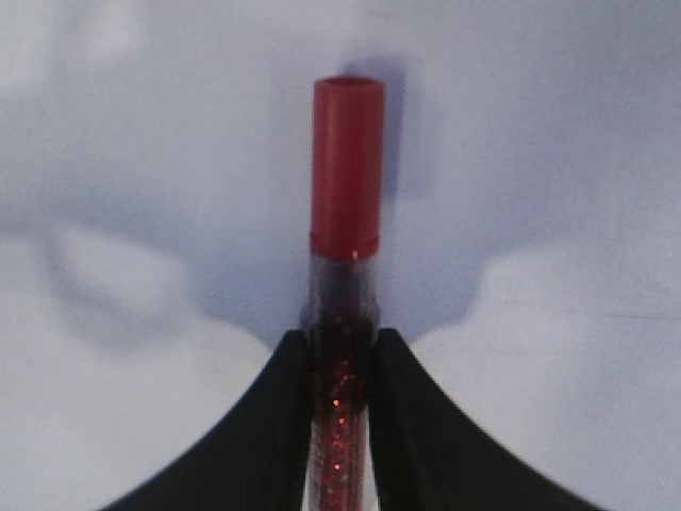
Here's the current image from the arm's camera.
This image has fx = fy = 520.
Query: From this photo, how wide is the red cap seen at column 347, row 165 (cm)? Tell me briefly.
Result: Looks like 1.3 cm.
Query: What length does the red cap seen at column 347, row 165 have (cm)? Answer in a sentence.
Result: I'd say 3.4 cm.
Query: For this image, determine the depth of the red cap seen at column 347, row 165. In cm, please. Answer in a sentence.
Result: I'd estimate 9.3 cm.
